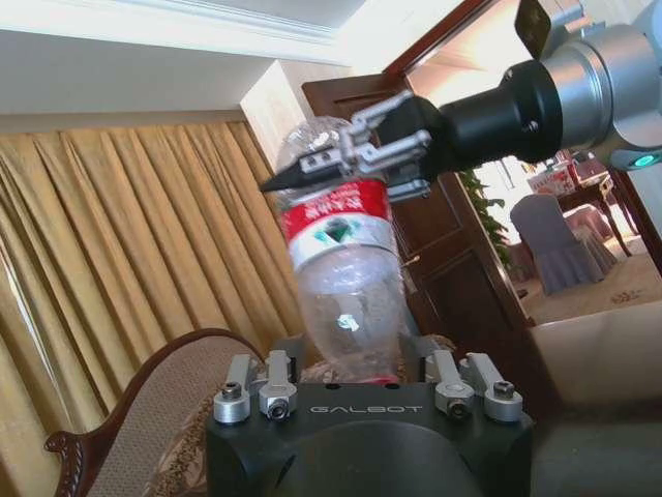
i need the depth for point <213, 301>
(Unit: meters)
2.44 metres
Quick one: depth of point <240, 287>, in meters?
2.61 metres
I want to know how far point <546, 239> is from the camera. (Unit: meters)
3.55 metres
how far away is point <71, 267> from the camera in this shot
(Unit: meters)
2.00 metres
